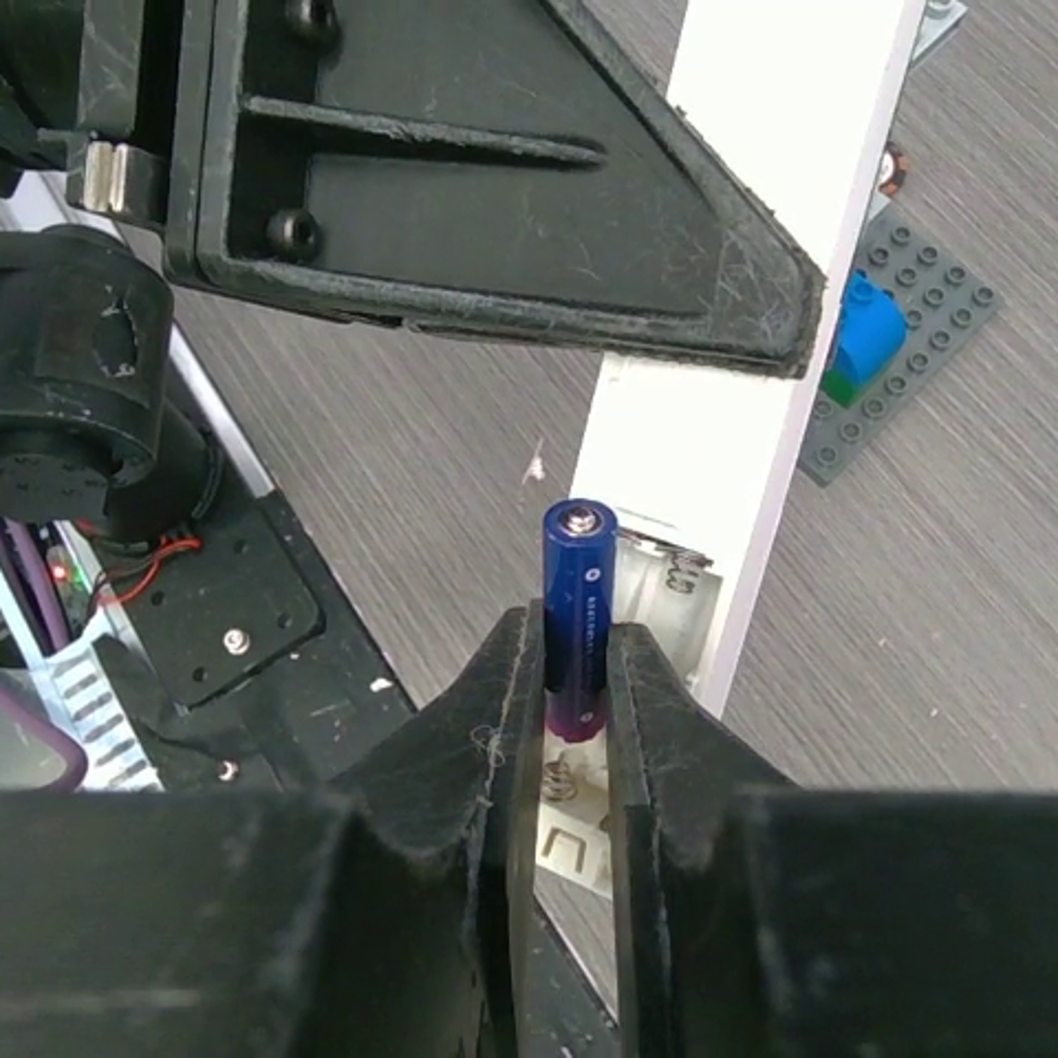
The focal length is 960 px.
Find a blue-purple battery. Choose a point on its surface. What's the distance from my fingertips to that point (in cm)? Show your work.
Where the fingertips would meet: at (574, 640), depth: about 14.9 cm
Blue-purple battery: at (578, 523), depth: about 13.0 cm
Ahead = object depth - fingertip depth = 13.0 - 14.9 = -1.9 cm
Right of the fingertips: about 0.1 cm
Down from the fingertips: about -1.8 cm
Straight-line distance = sqrt(ahead^2 + right^2 + down^2) = sqrt((-1.9)^2 + 0.1^2 + (-1.8)^2) = 2.6 cm
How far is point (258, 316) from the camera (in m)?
0.46
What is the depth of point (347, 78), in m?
0.14
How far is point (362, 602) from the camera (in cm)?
41.1
